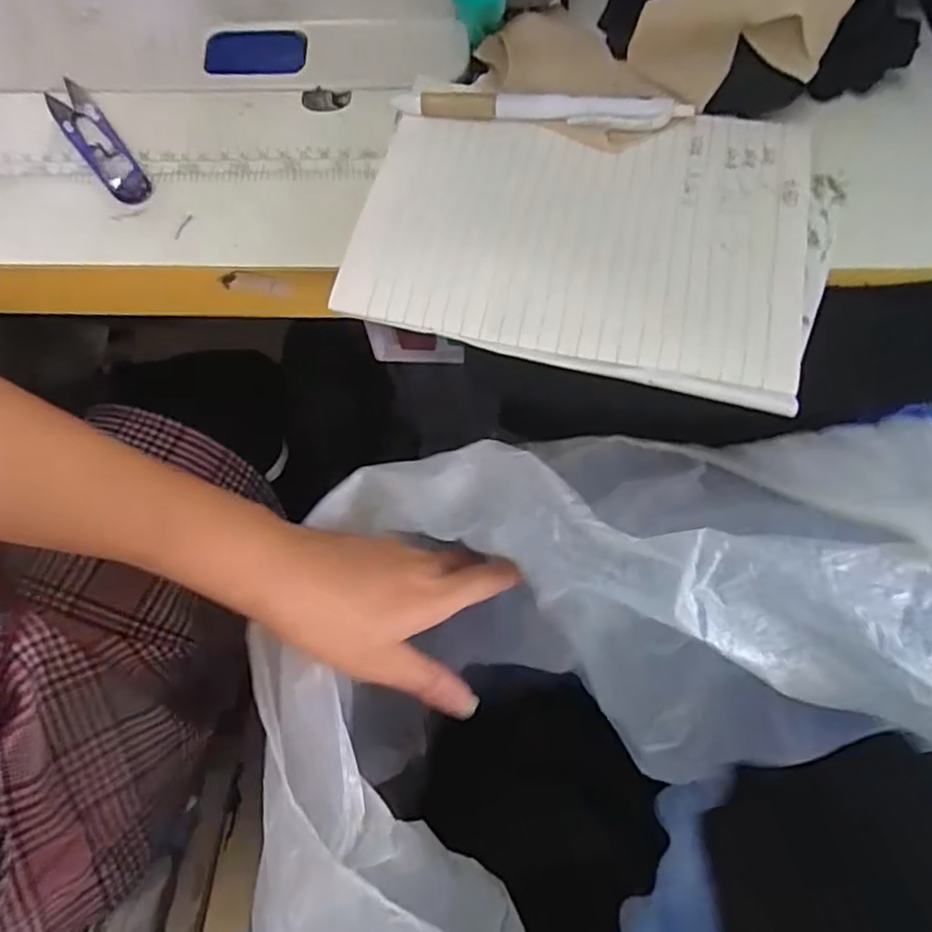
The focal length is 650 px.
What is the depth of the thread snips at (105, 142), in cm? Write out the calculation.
Opposite edges: (64, 78), (149, 198)
Actual size across the view ≈ 7.2 cm
Size in the image = √((149 - 64)² + (198 - 78)²) = 147 px
Depth = focal length × actual size / size in the image = 650 × 7.2 / 147 = 31.8 cm
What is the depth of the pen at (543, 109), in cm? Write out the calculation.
Opposite edges: (391, 103), (695, 114)
Actual size across the view ≈ 14.4 cm
Size in the image = √((695 - 391)² + (114 - 103)²) = 304 px
Depth = focal length × actual size / size in the image = 650 × 14.4 / 304 = 30.8 cm
